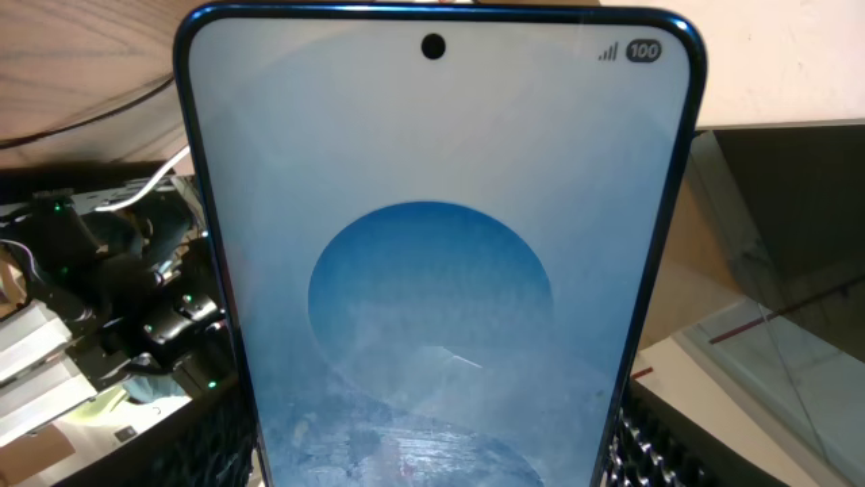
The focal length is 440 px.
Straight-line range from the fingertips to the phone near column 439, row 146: 5.6 cm.
